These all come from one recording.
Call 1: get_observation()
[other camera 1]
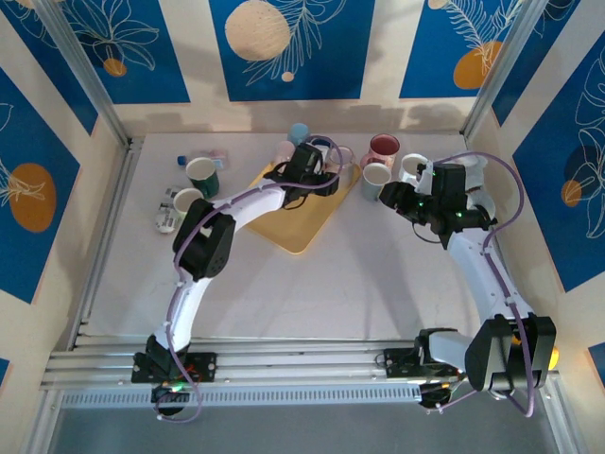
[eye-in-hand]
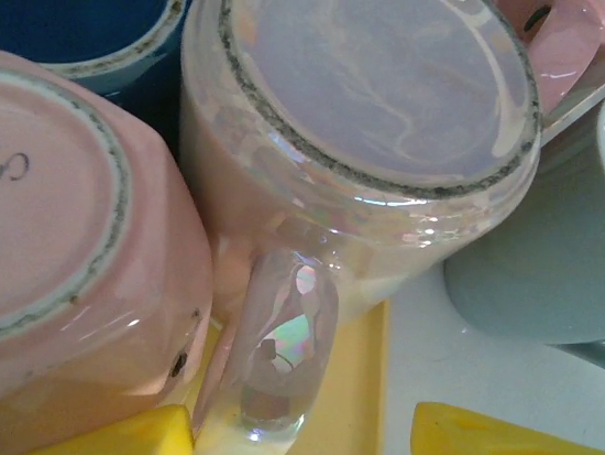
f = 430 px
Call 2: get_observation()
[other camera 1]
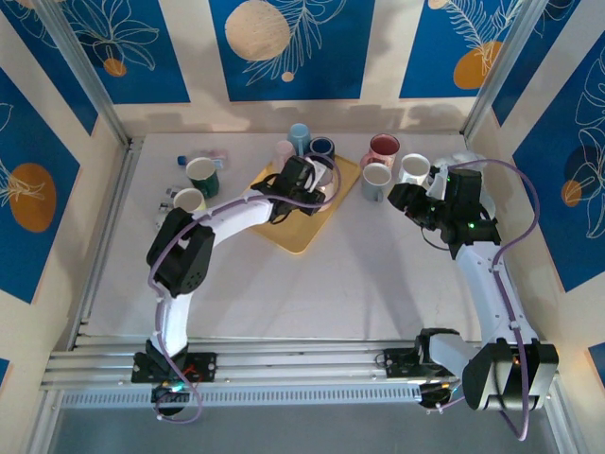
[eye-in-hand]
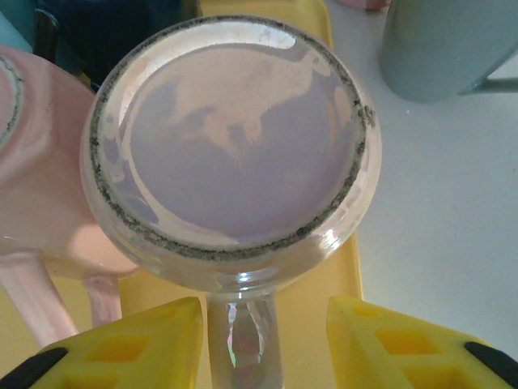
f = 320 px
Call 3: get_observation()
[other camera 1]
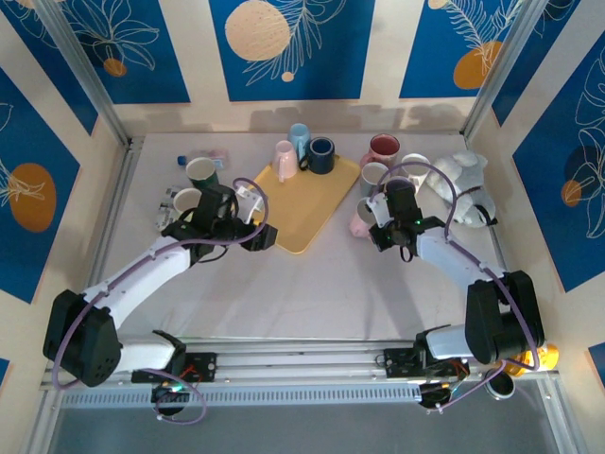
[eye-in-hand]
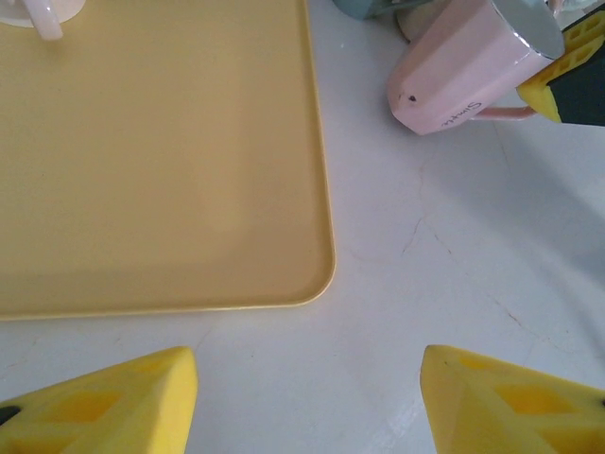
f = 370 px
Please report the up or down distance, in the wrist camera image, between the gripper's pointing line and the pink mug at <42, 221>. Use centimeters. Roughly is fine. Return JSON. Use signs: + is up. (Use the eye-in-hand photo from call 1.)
{"up_cm": 5}
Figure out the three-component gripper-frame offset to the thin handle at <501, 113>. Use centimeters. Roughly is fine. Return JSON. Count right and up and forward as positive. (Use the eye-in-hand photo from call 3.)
{"right_cm": 16, "up_cm": 2, "forward_cm": 25}
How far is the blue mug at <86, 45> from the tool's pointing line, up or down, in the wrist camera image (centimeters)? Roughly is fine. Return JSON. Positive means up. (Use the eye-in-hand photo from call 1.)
{"up_cm": 7}
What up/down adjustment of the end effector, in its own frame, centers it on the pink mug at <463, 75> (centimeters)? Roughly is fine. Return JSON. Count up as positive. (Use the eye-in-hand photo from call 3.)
{"up_cm": 6}
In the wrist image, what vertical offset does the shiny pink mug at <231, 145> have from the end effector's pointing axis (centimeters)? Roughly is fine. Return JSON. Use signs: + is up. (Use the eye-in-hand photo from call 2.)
{"up_cm": 5}
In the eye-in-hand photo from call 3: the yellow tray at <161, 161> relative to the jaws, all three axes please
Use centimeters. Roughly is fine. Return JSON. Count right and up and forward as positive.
{"right_cm": -10, "up_cm": 0, "forward_cm": 18}
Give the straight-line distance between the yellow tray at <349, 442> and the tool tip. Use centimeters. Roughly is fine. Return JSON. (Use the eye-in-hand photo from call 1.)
{"value_cm": 9}
